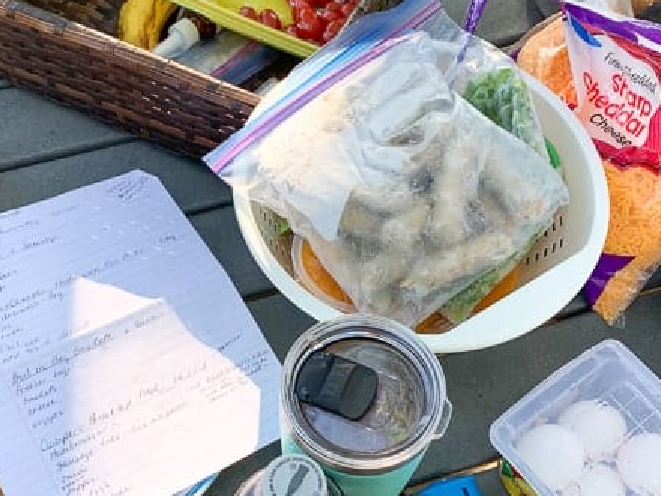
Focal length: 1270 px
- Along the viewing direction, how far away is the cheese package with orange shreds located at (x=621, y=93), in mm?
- 889 millimeters.
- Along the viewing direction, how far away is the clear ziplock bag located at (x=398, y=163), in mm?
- 851 millimeters.
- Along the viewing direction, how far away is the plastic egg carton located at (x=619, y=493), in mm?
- 845 millimeters.
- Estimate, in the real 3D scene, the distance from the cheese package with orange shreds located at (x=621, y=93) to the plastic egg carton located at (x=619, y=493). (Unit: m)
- Best guess: 0.278 meters.
